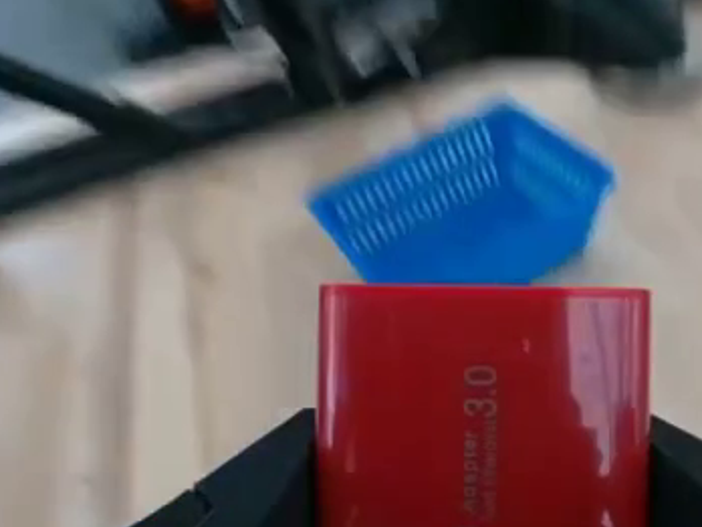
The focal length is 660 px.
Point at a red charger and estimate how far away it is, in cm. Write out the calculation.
Position in the image: (487, 388)
Edges: (317, 483), (645, 486)
Span in the image = √((645 − 317)² + (486 − 483)²) = 328 px
Actual span ≈ 4.3 cm
Distance from the camera = focal length × actual span ÷ span in the image = 660 × 4.3 ÷ 328 = 8.7 cm
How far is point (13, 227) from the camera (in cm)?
54.8
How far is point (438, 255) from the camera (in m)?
0.429
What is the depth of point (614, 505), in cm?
8.3
